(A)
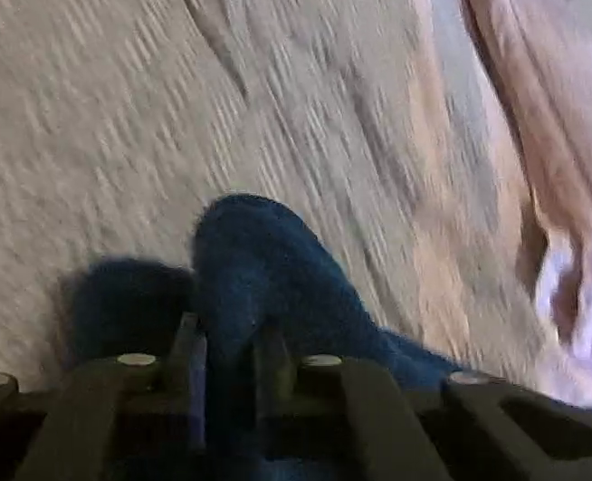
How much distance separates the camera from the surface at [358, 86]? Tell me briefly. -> It's about 349 millimetres away.
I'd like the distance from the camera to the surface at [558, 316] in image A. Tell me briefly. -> That's 415 millimetres.
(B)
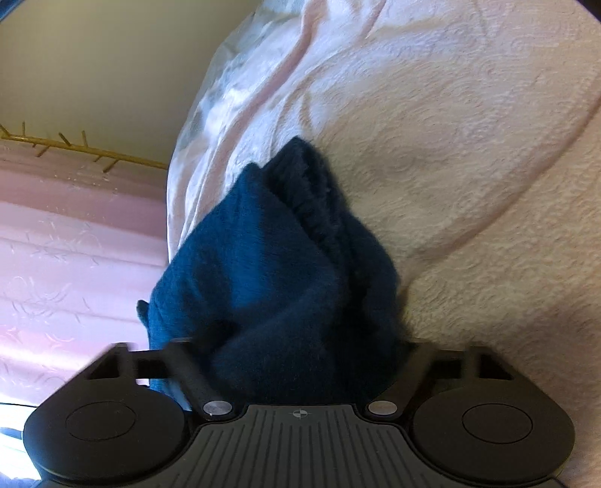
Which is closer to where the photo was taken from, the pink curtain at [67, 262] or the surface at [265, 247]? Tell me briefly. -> The surface at [265, 247].
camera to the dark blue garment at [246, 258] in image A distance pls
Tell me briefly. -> The dark blue garment at [246, 258] in image A sits about 161 millimetres away.
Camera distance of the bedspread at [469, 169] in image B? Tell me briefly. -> 113 millimetres.
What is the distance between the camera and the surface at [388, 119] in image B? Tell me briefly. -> Somewhere near 156 millimetres.
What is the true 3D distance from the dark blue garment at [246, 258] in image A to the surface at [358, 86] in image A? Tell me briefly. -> Roughly 210 millimetres in a straight line.
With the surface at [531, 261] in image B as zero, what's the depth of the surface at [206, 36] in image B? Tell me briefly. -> The surface at [206, 36] in image B sits 759 millimetres further back.
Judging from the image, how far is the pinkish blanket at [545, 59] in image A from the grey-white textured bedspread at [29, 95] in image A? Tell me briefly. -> The distance is about 445 millimetres.
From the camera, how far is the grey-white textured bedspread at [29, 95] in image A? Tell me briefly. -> About 211 millimetres from the camera.
